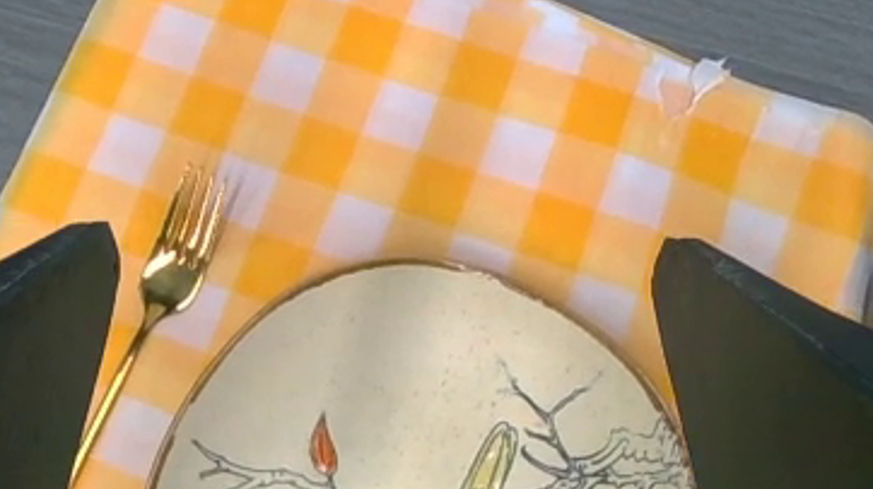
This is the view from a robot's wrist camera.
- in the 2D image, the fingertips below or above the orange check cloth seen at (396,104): Below
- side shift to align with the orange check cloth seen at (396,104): Right 0.2 centimetres
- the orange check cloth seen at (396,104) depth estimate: 39.2 centimetres
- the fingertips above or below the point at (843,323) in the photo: Above
